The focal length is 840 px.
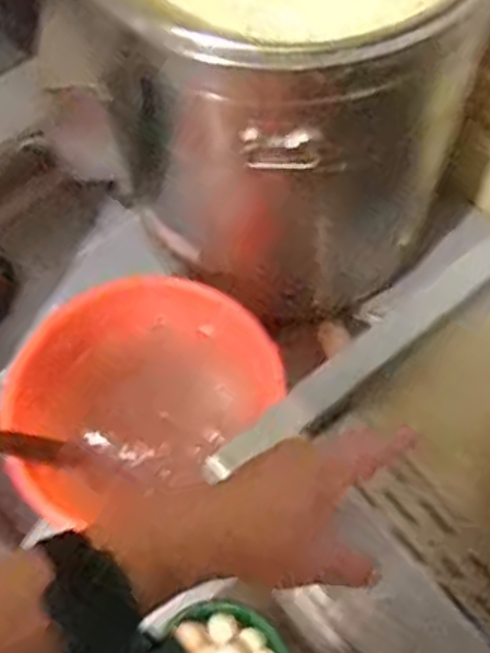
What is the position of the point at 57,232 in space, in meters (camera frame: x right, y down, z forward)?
(-0.334, -0.169, 1.507)

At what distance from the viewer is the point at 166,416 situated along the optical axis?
117.4 centimetres

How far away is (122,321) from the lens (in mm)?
1152

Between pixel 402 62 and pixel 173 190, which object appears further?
pixel 173 190

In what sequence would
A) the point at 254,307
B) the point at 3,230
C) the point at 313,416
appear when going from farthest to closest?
the point at 3,230 → the point at 254,307 → the point at 313,416

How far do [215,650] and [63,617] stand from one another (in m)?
0.820

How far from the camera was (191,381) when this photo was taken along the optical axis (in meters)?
1.180

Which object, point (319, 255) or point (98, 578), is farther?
point (319, 255)

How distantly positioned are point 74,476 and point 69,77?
0.533 m

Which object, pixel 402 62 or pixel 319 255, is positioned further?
pixel 319 255

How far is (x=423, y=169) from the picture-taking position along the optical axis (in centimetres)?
111.3

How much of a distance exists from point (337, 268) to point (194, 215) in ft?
0.746

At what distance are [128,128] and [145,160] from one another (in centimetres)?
5.7

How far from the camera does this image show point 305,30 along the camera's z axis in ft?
2.917

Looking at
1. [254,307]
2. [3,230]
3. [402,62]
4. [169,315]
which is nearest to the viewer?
[402,62]

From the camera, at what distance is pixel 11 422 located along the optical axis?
3.608 feet

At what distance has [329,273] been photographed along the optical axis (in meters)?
1.246

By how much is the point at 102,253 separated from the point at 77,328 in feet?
1.298

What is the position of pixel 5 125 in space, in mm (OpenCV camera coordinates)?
(-415, -348, 1447)

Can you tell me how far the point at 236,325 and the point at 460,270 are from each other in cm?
54.4

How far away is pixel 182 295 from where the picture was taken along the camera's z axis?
1165 mm

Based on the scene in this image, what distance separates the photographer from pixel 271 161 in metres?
0.942

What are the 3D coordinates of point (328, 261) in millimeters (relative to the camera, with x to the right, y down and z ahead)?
(123, -97, 1229)
